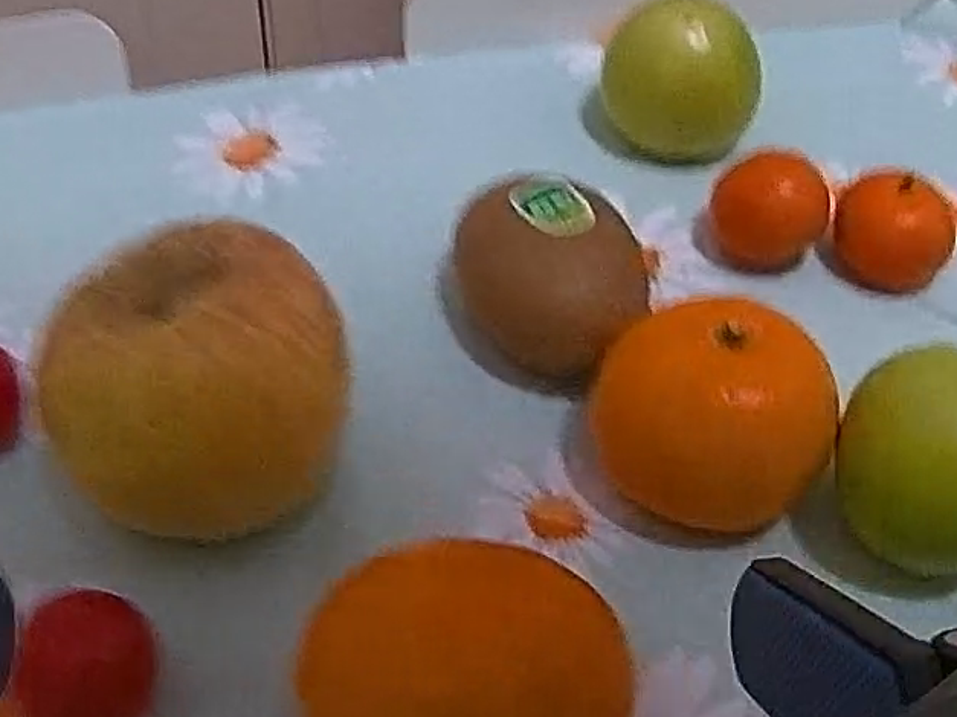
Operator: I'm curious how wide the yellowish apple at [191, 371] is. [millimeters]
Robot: 67
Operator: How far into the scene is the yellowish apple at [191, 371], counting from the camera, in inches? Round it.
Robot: 9
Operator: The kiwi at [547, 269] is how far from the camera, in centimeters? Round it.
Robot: 28
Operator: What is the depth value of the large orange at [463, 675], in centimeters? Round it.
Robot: 18
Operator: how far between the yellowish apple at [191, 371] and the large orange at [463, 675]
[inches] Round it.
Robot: 3
